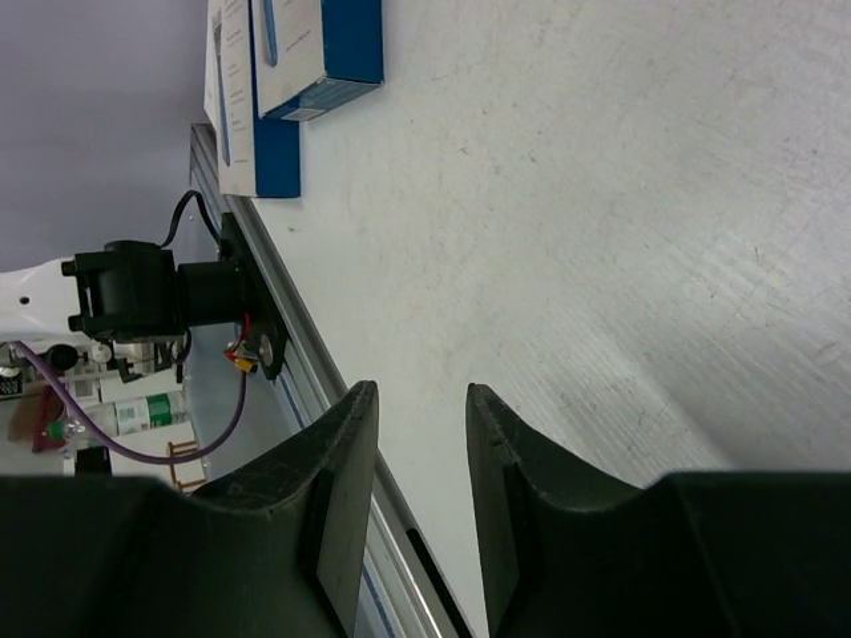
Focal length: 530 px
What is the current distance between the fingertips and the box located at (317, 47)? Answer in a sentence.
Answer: I estimate 197 millimetres.
